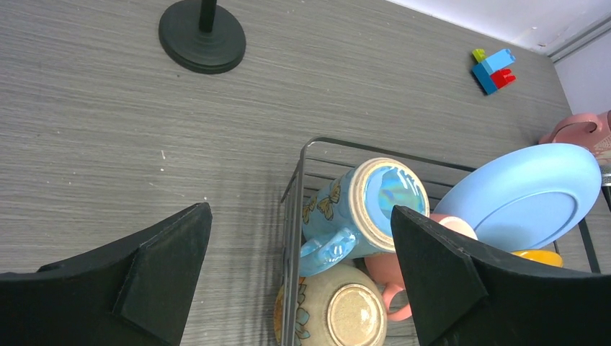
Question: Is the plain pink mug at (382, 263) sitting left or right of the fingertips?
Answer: Right.

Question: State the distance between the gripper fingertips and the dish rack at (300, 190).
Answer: 12 cm.

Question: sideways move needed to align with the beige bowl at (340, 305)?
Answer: Right 3 cm.

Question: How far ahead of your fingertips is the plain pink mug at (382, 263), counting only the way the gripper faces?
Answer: 6 cm.

